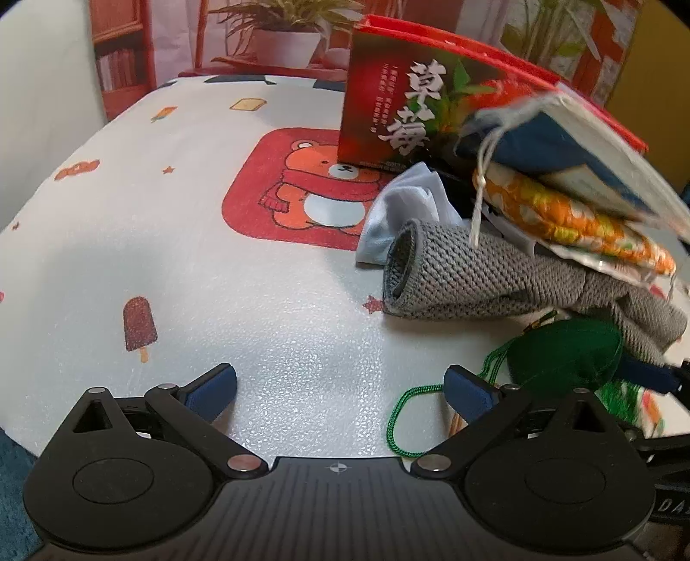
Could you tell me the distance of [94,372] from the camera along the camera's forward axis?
0.390 feet

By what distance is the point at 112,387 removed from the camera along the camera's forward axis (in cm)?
11.7

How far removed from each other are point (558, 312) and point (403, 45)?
21.1cm

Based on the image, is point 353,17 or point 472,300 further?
point 353,17

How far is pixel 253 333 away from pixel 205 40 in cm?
68.5

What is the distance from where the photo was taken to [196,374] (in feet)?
0.425

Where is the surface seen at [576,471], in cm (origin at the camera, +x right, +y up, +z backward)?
(5.0, -3.8, -4.5)

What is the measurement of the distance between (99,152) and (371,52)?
10.96 inches

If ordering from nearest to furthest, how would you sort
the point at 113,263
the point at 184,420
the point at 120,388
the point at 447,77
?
1. the point at 184,420
2. the point at 120,388
3. the point at 113,263
4. the point at 447,77

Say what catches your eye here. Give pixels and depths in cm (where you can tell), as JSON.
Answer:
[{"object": "pouch", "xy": [564, 354]}, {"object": "pale blue cloth", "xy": [404, 211]}, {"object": "box", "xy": [401, 107], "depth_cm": 21.1}]

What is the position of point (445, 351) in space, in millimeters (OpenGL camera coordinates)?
(54, -30, -156)

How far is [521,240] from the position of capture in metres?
0.151

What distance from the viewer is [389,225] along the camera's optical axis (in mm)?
172

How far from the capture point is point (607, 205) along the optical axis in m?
0.127

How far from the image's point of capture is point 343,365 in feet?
0.474

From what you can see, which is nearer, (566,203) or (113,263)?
(566,203)

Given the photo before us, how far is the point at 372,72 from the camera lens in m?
0.193
